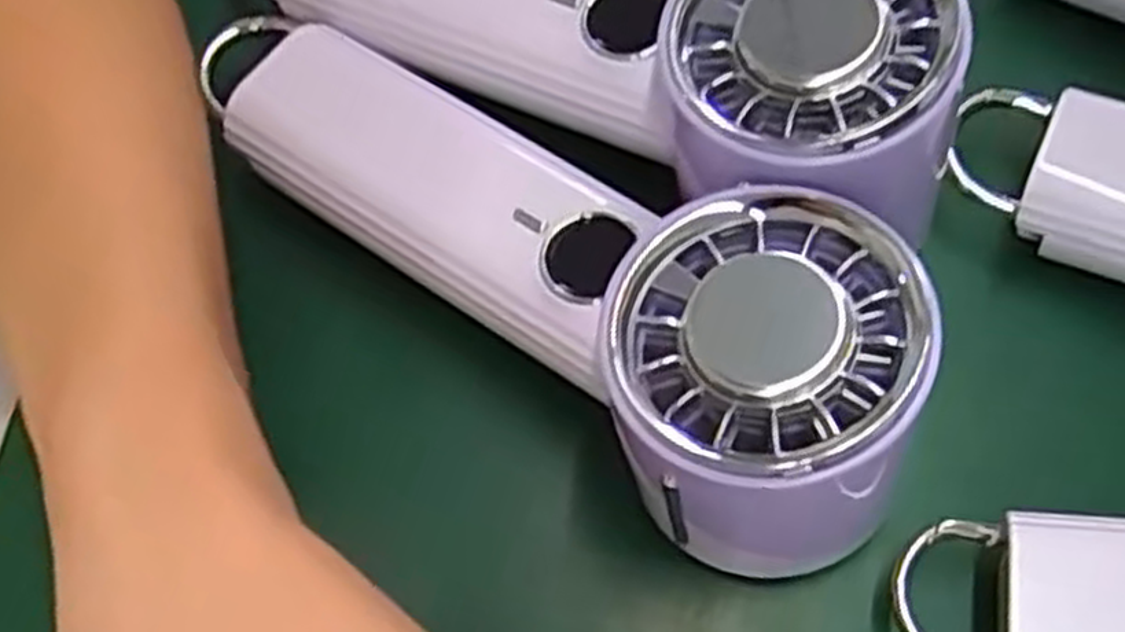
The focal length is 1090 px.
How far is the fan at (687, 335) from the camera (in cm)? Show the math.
Endpoints: (206, 99), (944, 345)
True span: about 17.9 cm
Span in the image = sqrt((944 - 206)^2 + (345 - 99)^2) = 778 px
Distance from the camera = focal length * true span / span in the image = 1090 * 17.9 / 778 = 25.1 cm
